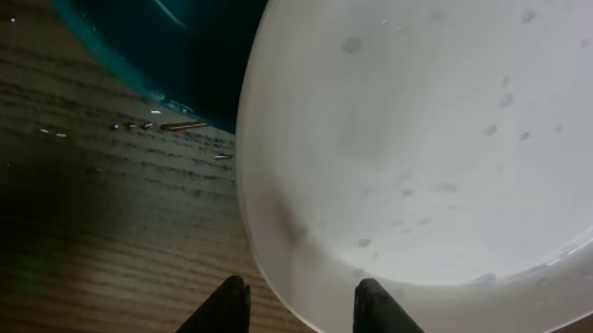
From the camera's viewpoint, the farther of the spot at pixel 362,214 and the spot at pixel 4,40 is the spot at pixel 362,214.
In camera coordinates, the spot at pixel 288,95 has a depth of ten centimetres.
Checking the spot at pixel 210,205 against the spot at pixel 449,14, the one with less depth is the spot at pixel 449,14.
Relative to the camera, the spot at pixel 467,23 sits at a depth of ten centimetres.
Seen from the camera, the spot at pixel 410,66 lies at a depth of ten centimetres.
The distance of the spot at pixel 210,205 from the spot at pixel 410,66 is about eight centimetres.
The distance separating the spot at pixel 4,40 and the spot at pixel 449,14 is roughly eleven centimetres.
